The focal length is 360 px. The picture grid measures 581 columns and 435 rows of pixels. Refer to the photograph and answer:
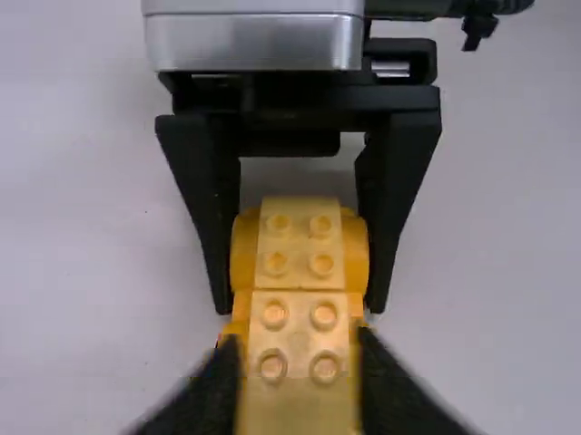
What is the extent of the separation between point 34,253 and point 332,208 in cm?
14.8

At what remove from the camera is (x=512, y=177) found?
0.20m

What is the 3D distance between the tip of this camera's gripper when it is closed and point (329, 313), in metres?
0.02

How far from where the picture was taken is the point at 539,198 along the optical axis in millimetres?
197

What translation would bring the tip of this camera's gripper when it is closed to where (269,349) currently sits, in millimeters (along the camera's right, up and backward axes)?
(-9, -4, -12)

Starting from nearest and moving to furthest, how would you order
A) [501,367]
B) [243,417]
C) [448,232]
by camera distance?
[243,417] → [501,367] → [448,232]

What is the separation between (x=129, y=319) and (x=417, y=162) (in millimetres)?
137

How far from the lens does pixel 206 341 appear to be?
0.15 metres

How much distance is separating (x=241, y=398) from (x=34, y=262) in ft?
0.45

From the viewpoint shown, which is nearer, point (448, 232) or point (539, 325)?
point (539, 325)

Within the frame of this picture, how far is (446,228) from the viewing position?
185 mm

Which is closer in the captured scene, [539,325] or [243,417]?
[243,417]

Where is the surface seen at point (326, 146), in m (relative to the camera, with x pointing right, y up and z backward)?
(0.013, 0.035, -0.168)

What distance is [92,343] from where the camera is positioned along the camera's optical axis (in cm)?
15.0

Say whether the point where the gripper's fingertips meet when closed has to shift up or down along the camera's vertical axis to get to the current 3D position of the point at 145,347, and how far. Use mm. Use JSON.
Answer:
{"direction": "down", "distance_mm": 19}

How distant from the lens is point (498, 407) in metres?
0.14

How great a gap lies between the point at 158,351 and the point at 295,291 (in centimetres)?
7.3

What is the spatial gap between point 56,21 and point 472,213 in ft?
1.11

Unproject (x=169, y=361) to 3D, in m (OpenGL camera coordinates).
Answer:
(-0.054, -0.059, -0.147)

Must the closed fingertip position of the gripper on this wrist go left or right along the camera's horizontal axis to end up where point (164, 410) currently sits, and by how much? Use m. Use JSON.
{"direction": "left", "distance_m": 0.022}

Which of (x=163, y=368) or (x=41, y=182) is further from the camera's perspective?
(x=41, y=182)

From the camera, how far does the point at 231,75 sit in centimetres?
12.4

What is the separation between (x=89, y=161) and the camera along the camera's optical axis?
0.668 feet

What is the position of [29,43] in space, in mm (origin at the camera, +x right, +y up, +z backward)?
(-202, 133, -264)

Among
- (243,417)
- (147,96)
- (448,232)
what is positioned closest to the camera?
(243,417)

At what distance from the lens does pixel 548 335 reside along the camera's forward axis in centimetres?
15.6

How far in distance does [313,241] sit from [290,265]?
0.52 inches
